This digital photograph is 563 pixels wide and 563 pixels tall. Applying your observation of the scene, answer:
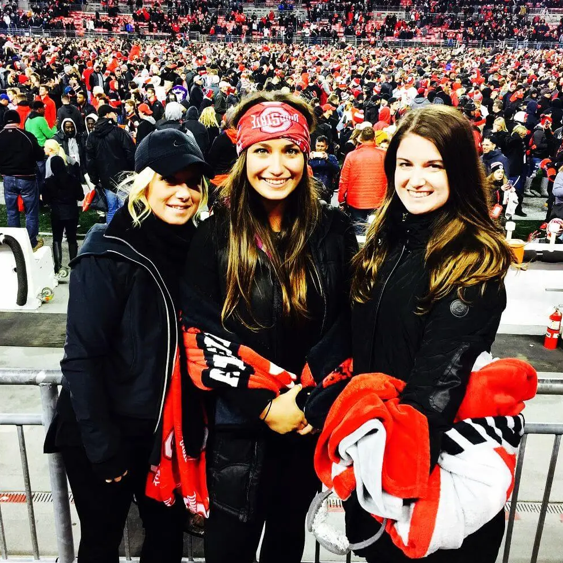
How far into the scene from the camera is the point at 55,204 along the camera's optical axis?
21.7 feet

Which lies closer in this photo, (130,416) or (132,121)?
(130,416)

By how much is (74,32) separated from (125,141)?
3263 centimetres

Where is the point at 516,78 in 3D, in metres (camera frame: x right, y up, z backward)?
(8.07, 6.99, -20.64)

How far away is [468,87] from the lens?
1695cm

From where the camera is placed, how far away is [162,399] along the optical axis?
1968mm

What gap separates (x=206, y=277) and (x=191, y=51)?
28.6 metres

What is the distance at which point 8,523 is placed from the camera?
319 centimetres

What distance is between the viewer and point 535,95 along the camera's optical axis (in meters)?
16.1

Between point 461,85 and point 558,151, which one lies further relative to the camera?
point 461,85

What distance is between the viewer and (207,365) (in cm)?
190

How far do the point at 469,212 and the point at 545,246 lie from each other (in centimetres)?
522

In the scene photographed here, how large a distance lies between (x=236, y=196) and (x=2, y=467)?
2.70 metres

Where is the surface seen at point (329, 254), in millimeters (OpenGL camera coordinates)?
(157, 89, -1988)

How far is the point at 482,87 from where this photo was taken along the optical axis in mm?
16853

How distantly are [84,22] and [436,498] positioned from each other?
43.5 meters

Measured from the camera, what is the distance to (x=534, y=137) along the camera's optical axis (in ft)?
35.5

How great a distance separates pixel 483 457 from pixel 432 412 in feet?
0.55

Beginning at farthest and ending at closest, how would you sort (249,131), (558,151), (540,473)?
(558,151)
(540,473)
(249,131)

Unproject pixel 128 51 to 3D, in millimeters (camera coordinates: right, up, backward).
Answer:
(-6568, 9866, -25994)

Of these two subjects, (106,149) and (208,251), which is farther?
(106,149)

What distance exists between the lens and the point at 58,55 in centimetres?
2207

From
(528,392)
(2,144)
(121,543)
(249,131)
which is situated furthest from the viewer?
(2,144)
